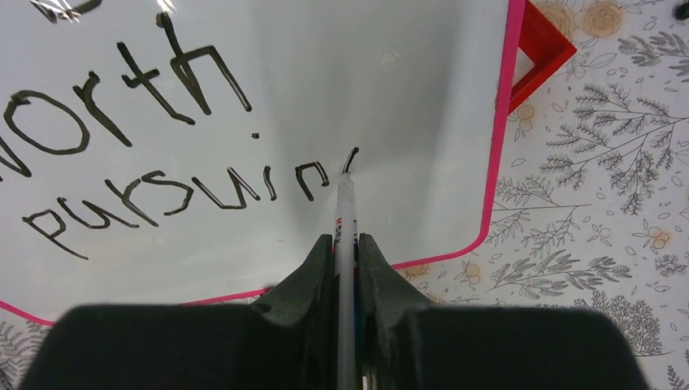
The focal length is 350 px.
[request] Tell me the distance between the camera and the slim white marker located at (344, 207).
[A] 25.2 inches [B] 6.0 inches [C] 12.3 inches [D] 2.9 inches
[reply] [B] 6.0 inches
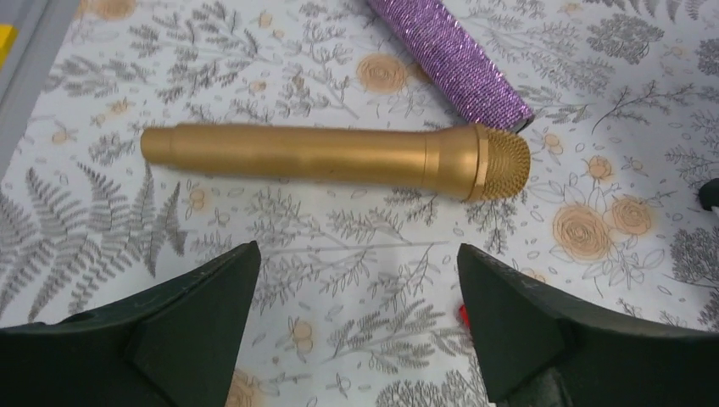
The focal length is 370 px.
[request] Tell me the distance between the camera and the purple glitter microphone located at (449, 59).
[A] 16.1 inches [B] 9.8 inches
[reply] [B] 9.8 inches
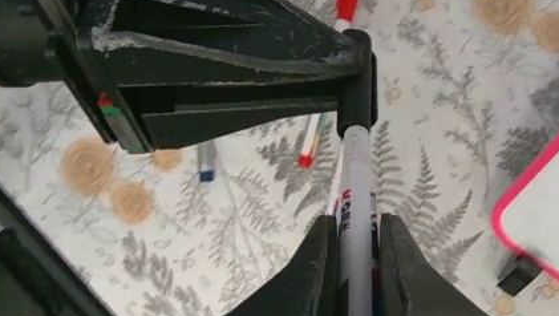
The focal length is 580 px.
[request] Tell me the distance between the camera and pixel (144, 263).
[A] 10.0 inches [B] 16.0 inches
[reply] [B] 16.0 inches
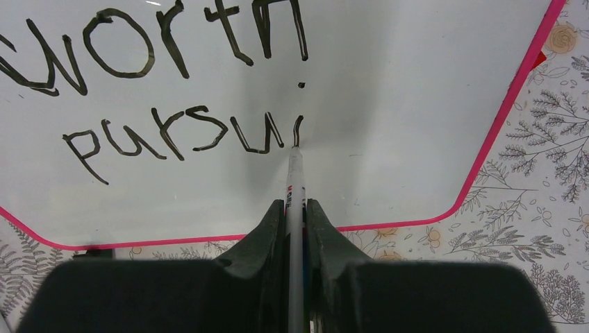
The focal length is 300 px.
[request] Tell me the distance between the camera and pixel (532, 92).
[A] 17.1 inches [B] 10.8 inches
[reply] [B] 10.8 inches
